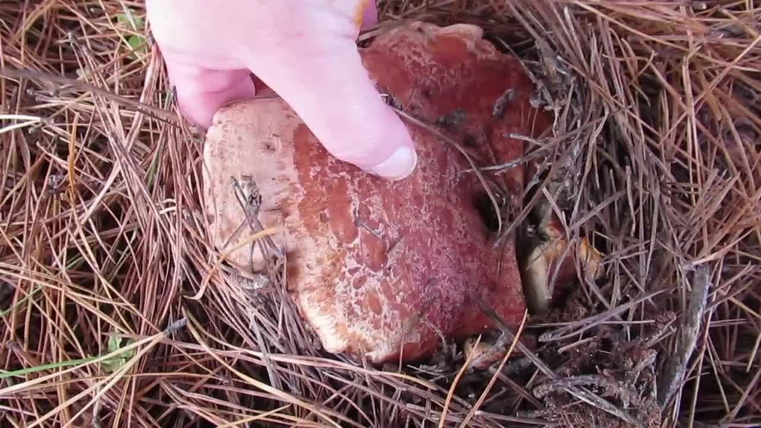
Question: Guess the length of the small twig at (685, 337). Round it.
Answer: Approximately 6 centimetres.

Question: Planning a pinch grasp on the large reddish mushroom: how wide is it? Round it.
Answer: roughly 13 centimetres

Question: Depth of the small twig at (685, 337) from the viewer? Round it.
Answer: It's about 32 centimetres away.

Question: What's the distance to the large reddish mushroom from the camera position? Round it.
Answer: 29 centimetres or so.

